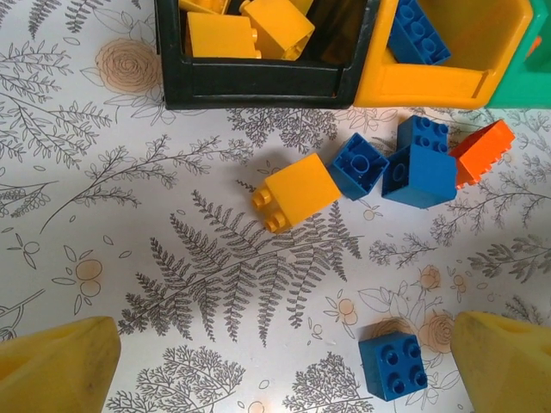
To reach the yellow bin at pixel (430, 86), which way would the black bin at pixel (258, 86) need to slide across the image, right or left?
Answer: right
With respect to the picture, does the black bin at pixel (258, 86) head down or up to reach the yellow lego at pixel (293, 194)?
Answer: down
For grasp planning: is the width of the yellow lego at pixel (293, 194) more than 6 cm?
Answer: no
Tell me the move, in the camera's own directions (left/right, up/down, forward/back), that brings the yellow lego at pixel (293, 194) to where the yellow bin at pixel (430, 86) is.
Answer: 9.9 cm to the right, 7.8 cm up, 4.2 cm forward
